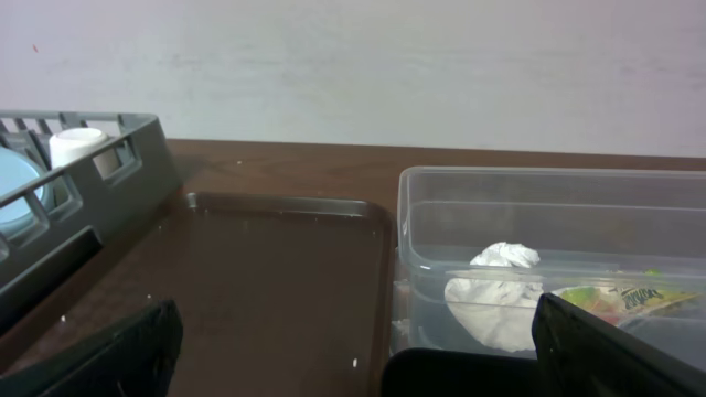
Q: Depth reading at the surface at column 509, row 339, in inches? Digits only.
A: 10.2
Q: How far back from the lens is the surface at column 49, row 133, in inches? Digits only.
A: 20.8
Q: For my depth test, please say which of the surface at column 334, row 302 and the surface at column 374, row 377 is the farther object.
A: surface at column 334, row 302
